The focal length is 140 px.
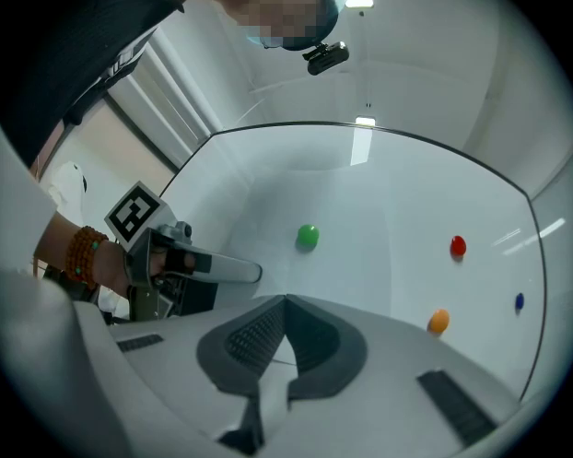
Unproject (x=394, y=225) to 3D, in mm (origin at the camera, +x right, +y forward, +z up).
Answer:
(153, 168, 5)

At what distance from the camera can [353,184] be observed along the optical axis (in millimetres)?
213

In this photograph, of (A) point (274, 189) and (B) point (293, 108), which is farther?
(B) point (293, 108)

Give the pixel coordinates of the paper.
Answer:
[268, 371]

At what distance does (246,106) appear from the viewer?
1.436 m

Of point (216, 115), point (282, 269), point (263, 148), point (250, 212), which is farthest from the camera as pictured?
point (216, 115)

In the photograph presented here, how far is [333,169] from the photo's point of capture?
0.781 feet

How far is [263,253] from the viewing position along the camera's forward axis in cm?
20.5

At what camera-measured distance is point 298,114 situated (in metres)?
1.544

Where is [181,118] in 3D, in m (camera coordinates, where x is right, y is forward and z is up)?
(-0.905, 0.833, 0.956)

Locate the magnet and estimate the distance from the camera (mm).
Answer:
(309,237), 187 mm

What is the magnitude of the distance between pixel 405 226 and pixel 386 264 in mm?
66

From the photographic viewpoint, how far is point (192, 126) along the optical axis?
0.893 meters

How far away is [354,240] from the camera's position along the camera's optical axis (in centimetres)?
17.7

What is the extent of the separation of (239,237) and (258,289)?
0.095m

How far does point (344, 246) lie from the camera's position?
177 millimetres

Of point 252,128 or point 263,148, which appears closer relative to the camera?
point 263,148

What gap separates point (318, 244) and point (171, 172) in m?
1.965

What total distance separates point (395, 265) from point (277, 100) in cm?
215.8
